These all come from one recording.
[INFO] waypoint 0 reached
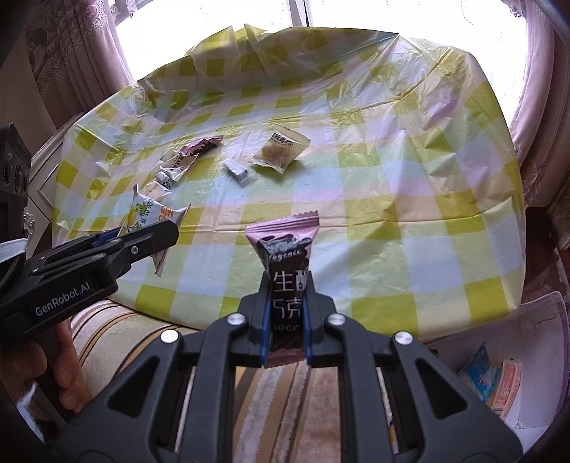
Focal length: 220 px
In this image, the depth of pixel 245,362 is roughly 66 mm.
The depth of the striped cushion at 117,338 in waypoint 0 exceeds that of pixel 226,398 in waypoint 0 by 88 mm.
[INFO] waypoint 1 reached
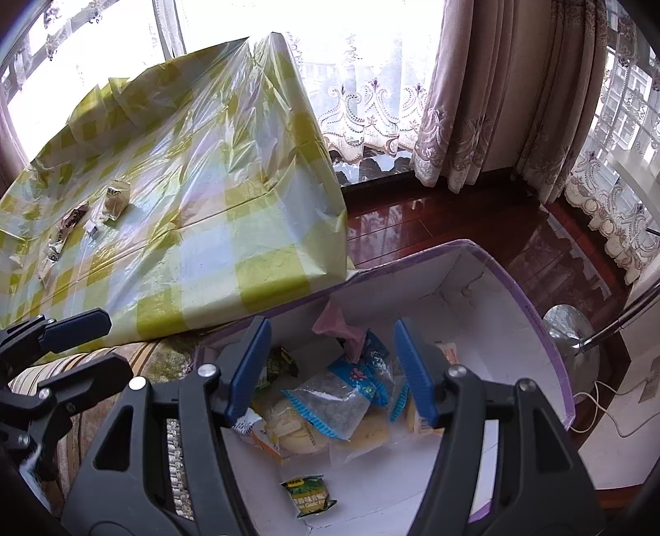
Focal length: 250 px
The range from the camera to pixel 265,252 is 218 mm.
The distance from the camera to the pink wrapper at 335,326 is 224 mm.
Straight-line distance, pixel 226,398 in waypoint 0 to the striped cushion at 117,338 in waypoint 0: 174 mm.
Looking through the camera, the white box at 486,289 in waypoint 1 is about 249 mm away.
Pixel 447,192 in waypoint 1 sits 1221 mm from the camera.
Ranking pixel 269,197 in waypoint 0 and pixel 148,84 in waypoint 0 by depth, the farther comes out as pixel 148,84 in waypoint 0.
